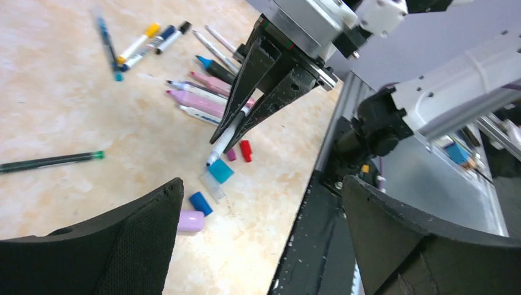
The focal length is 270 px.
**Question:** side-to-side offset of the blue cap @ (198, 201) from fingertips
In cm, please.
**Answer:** 8.1 cm to the left

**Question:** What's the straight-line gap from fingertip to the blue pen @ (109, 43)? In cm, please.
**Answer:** 34.7 cm

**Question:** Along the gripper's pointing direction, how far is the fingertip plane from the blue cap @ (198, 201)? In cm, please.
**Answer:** 7.6 cm

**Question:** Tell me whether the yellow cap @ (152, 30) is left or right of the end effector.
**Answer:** Left

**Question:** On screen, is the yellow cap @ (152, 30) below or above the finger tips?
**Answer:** Above

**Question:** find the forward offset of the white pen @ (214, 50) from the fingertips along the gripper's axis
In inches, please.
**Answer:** 13.9 in

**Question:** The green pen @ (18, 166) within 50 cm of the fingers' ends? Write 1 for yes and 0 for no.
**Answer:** 1

